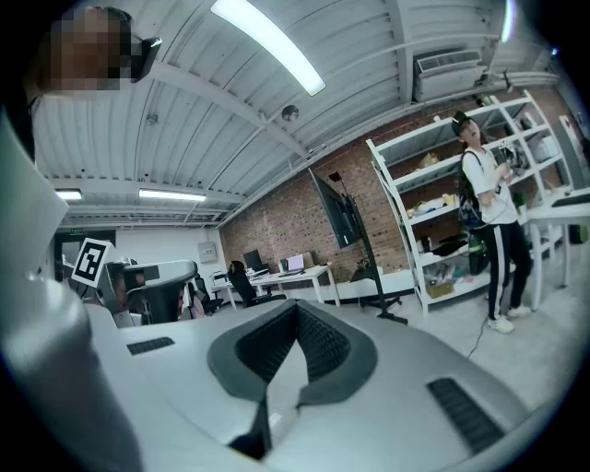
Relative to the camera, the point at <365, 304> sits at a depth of 5.7 feet.
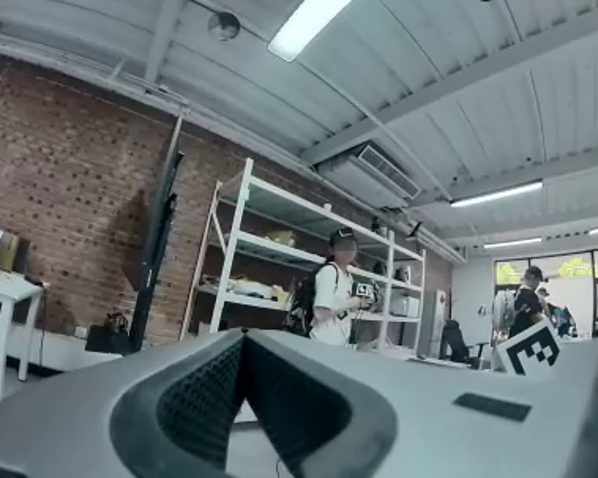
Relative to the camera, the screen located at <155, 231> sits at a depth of 2.4 feet.
